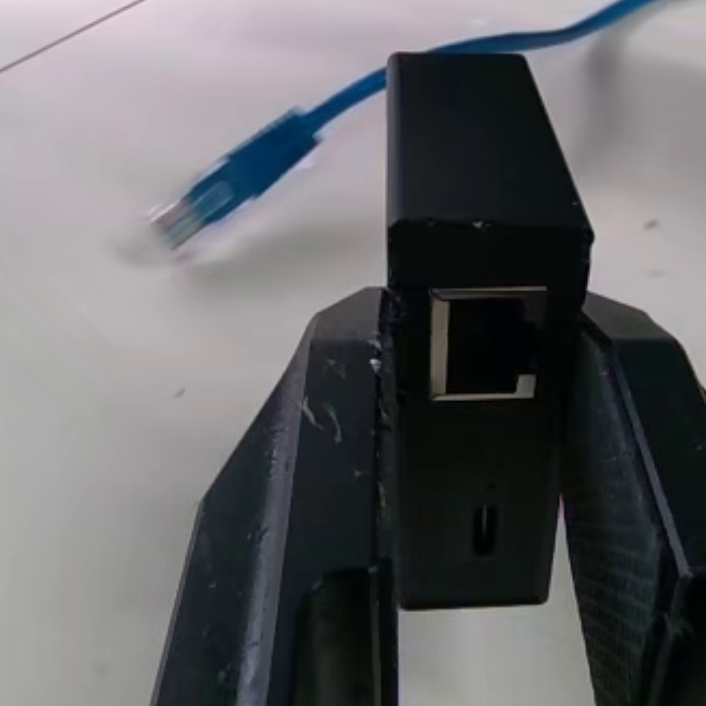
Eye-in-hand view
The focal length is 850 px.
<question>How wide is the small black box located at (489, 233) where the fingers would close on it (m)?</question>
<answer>It's about 0.019 m across.</answer>
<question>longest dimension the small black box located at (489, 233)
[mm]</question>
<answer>It's about 68 mm long.</answer>
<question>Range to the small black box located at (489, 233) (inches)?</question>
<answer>I'd estimate 3.2 in.</answer>
